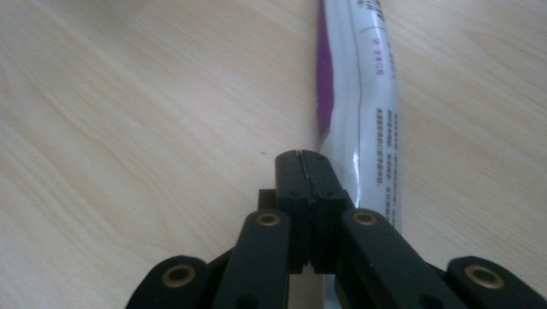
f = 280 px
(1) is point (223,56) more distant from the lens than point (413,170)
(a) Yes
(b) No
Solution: a
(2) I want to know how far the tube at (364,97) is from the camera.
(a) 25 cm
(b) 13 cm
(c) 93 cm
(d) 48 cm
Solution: b
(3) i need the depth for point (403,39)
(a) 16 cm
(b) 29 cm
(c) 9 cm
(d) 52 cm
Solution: a
